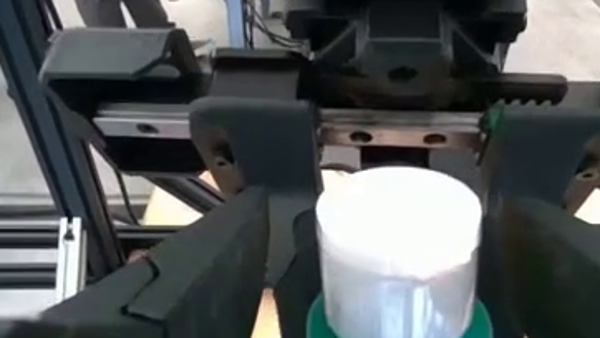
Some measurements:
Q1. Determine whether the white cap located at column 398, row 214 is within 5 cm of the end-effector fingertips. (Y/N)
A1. Y

